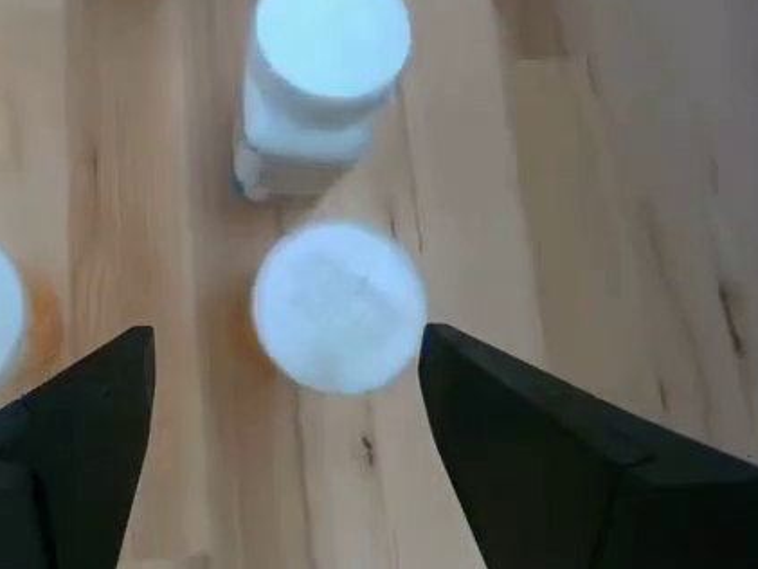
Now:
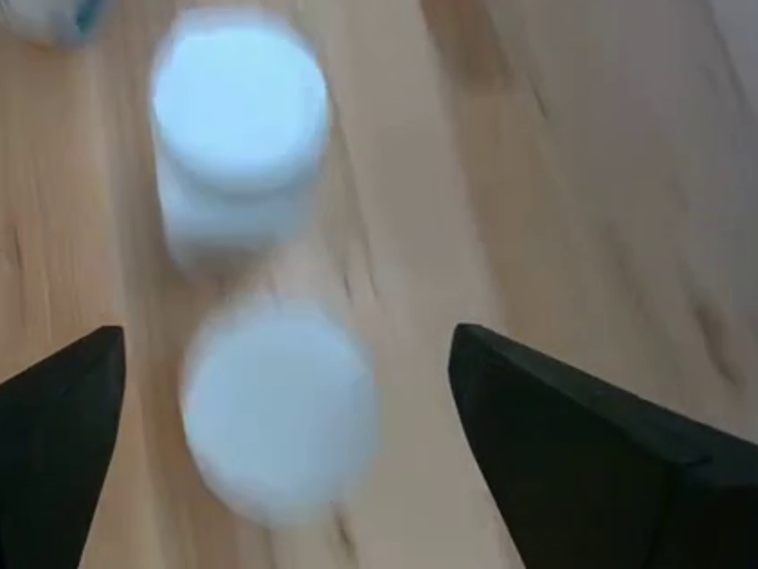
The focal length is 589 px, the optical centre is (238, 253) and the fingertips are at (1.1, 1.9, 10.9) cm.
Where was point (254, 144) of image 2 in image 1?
[342, 77]
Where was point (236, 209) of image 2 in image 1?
[313, 138]
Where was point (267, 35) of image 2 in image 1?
out of view
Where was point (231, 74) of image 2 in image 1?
[327, 11]
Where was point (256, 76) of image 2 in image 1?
[349, 15]
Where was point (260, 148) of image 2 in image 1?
[347, 81]
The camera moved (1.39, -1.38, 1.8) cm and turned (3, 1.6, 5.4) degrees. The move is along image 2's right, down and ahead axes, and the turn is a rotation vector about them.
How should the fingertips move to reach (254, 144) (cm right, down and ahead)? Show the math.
Same point in image 1: (342, 77)
Lens distortion: small
Corrected for the turn = (342, 77) rotated by (-3, -1.6, -5.4) degrees = (309, 103)
Disparity in x = 309 - 254 = 55 px
Pixels from centre = 309 - 238 = 71 px
Depth = (focal length · move right - pixels from centre · move ahead) / disparity = (589 · 1.39 - 71 · 1.8) / 55 = (818.71 - 127.8) / 55 = 690.91 / 55 = 12.6 cm
Right of the camera = (x - centre x) · depth / focal length = (254 - 238) · 12.6 / 589 = 0.3 cm
Down from the camera = (y - centre y) · depth / focal length = (144 - 253) · 12.6 / 589 = -2.3 cm
From the fingertips = (right, down, depth) - fingertips = (0.3, -2.3, 12.6) - (1.1, 1.9, 10.9) = (-0.8, -4.2, 1.7) cm
Is that point where the fingertips would close? no
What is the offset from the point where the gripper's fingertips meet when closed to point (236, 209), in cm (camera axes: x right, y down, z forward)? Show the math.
Same point in image 1: (313, 138)
Lens distortion: small
Corrected for the turn = (313, 138) rotated by (-3, -1.6, -5.4) degrees = (286, 164)
Disparity in x = 286 - 236 = 50 px
Pixels from centre = 286 - 238 = 48 px
Depth = (focal length · move right - pixels from centre · move ahead) / disparity = (589 · 1.39 - 48 · 1.8) / 50 = (818.71 - 86.4) / 50 = 732.31 / 50 = 14.6 cm
Right of the camera = (x - centre x) · depth / focal length = (236 - 238) · 14.6 / 589 = 0.0 cm
Down from the camera = (y - centre y) · depth / focal length = (209 - 253) · 14.6 / 589 = -1.1 cm
From the fingertips = (right, down, depth) - fingertips = (0.0, -1.1, 14.6) - (1.1, 1.9, 10.9) = (-1.1, -3.0, 3.7) cm
Is that point where the fingertips would close? no
